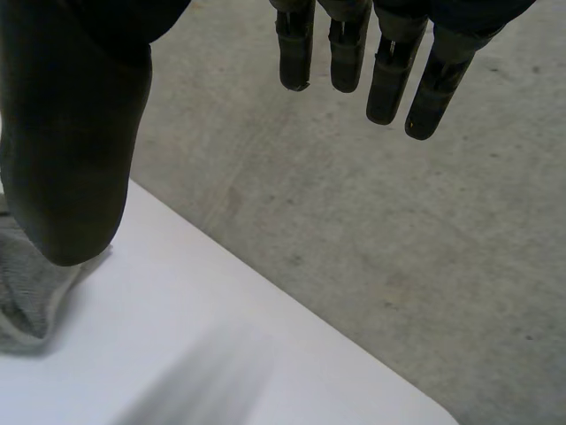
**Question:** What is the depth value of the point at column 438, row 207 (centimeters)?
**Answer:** 64.5 cm

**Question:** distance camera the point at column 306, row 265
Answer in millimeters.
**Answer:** 723 mm

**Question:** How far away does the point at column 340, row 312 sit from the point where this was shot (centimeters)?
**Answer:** 71.5 cm

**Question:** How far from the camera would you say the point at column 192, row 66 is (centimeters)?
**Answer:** 74.0 cm

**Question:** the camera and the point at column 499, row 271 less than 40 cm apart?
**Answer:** no

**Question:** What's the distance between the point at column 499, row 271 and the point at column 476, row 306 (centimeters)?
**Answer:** 7.8 cm

